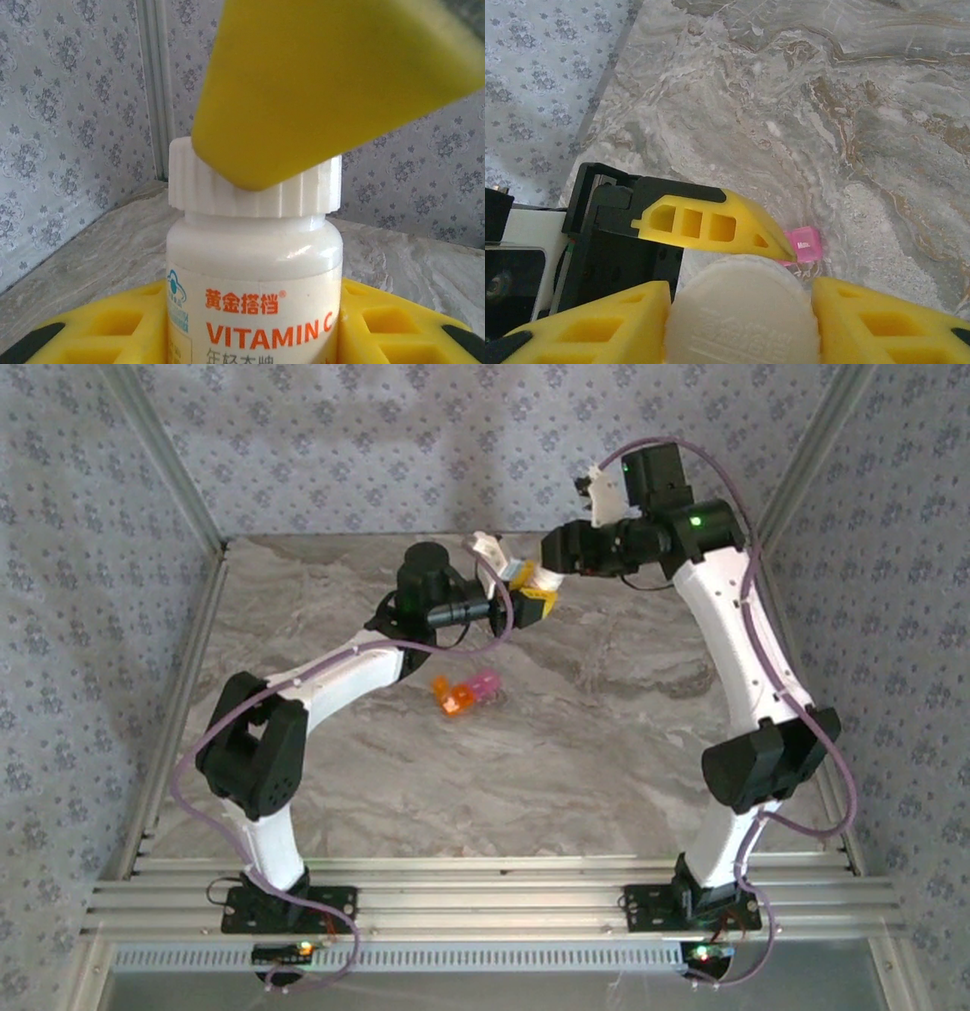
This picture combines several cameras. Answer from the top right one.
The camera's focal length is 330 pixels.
Distance of the ribbed white cap located at <739, 325> from the gripper fingertips? Roughly is fine. 11mm
